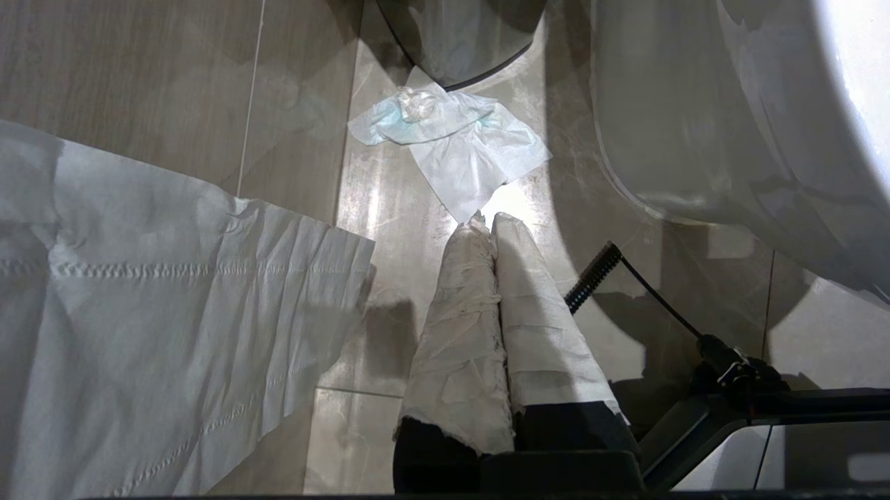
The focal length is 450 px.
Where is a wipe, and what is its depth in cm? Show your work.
Location: (477, 148)
Edges: (423, 173), (485, 97)
Size in the image = √((485 − 423)² + (173 − 97)²) = 98 px
Real size ≈ 13.6 cm
Depth = focal length × real size ÷ size in the image = 450 × 13.6 ÷ 98 = 62.4 cm
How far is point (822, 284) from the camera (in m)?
0.614
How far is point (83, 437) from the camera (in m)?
0.094
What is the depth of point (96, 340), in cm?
9.4
